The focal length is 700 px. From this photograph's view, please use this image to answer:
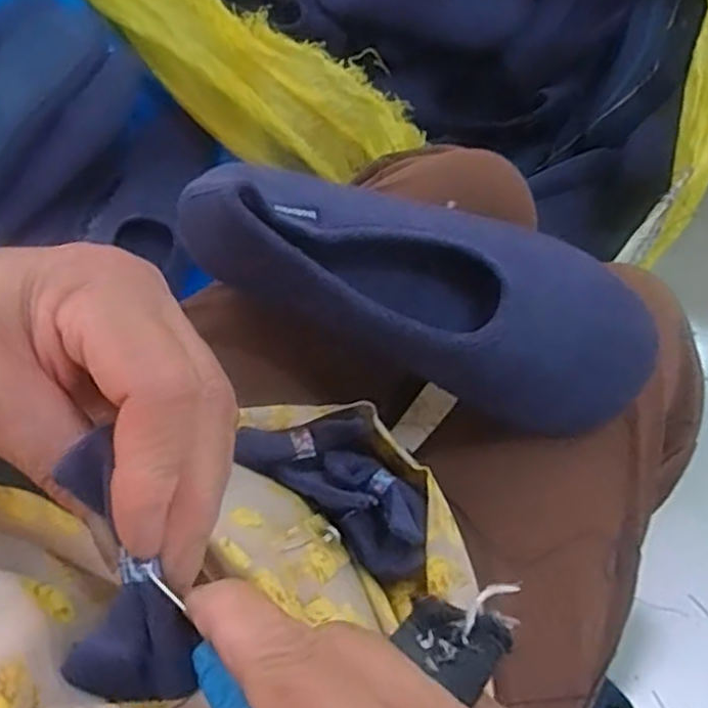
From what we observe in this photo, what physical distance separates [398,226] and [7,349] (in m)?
0.222

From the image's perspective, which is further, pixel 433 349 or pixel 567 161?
pixel 567 161

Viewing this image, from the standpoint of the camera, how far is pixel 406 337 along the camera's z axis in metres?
0.350

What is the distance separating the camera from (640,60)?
0.836 m

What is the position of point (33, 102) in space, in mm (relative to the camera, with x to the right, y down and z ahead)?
(-329, -257, 715)

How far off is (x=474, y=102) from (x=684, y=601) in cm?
63.5

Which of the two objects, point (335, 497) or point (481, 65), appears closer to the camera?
point (335, 497)

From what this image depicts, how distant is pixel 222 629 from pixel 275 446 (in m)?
0.205

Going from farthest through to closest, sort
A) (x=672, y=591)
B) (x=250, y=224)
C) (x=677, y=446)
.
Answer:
(x=672, y=591)
(x=677, y=446)
(x=250, y=224)

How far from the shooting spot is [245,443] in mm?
363

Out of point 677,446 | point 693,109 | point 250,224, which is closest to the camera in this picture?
point 250,224

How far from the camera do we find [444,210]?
1.271 ft

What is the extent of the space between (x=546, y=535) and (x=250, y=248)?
0.209 meters

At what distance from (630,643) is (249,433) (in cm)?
63.2

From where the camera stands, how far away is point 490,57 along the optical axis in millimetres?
864

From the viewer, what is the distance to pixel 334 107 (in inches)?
25.84

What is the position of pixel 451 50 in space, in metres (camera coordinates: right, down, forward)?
(0.121, -0.376, 0.867)

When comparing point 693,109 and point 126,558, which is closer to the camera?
point 126,558

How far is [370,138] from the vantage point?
0.646 metres

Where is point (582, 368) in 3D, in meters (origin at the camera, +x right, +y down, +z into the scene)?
(0.116, 0.008, 0.358)

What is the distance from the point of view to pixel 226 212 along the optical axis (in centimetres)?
33.2

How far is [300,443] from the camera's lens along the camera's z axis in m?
0.373
